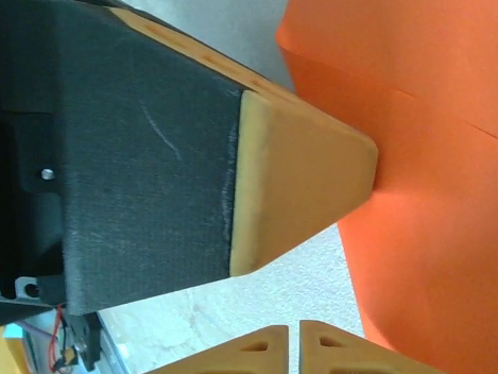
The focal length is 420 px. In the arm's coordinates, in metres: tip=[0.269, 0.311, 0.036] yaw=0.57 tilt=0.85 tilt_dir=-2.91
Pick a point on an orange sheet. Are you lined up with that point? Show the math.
Orange sheet: at (480, 55)
Going straight down, the gripper lands at: (369, 304)
Error right in the image ≈ 0.026 m
Error up in the image ≈ 0.061 m
Image right, in the arm's axes = (cos(yaw), sin(yaw)) = (cos(0.57), sin(0.57)) = (0.842, 0.540)
Image up, in the arm's axes = (-sin(yaw), cos(yaw)) = (-0.540, 0.842)
Move = error right × image right + error up × image up = 0.026 × (0.842, 0.540) + 0.061 × (-0.540, 0.842) = (-0.011, 0.065) m
Goal = tip + move = (0.269, 0.311) + (-0.011, 0.065) = (0.258, 0.376) m
Length of the move = √((-0.011)² + 0.065²) = 0.066 m
Lined up (within 0.02 m)? 0.066 ≥ 0.02, so no
